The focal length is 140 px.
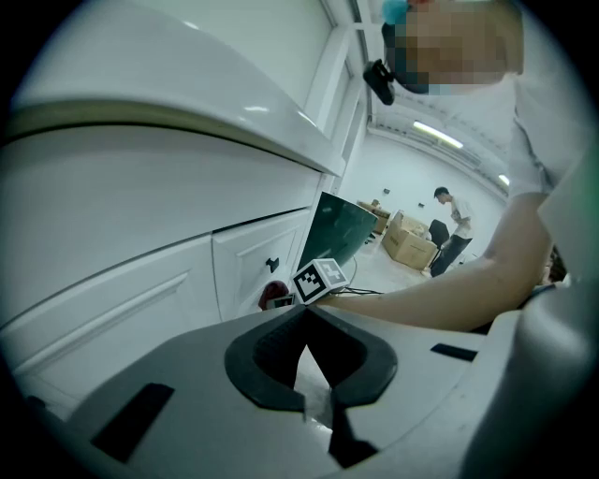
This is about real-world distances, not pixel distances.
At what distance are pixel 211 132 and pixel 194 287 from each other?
0.520 ft

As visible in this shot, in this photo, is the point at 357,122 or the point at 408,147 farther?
the point at 408,147

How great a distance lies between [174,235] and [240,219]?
80 mm

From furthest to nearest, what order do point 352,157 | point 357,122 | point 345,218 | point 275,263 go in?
point 352,157
point 357,122
point 345,218
point 275,263

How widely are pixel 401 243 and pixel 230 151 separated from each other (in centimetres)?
229.2

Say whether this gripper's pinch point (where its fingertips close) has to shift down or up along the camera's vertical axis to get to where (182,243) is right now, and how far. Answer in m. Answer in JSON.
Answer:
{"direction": "up", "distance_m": 0.048}

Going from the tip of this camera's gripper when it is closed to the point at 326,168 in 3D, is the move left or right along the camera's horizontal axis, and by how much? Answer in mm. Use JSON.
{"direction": "right", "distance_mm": 38}

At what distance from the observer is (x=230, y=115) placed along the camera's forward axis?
6.3cm

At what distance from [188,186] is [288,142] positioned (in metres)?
0.100

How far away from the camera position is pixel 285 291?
1.100ft

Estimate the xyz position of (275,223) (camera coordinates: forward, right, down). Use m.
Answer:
(0.249, -0.048, -0.027)

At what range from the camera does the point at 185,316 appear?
0.431ft

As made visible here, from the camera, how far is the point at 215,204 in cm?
12.6

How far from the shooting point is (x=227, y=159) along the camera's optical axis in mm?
114

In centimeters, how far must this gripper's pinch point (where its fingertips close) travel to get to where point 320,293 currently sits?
12.7

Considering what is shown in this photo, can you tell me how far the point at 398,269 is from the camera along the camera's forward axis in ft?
5.453

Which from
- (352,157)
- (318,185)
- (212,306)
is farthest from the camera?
(352,157)

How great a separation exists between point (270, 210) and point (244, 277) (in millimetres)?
123

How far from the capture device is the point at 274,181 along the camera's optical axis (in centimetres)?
19.6

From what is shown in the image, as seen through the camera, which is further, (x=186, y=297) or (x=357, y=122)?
(x=357, y=122)

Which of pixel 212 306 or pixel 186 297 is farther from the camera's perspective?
pixel 212 306

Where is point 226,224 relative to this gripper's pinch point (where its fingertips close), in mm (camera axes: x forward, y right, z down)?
(41, -95, -70)

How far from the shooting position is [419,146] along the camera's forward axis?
2763mm

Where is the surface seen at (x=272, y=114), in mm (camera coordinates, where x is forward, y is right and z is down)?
(89, -23, -98)

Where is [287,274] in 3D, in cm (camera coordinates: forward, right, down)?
(45.9, -4.9, 12.1)

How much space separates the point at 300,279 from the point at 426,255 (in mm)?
2369

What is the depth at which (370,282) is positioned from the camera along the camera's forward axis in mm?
1287
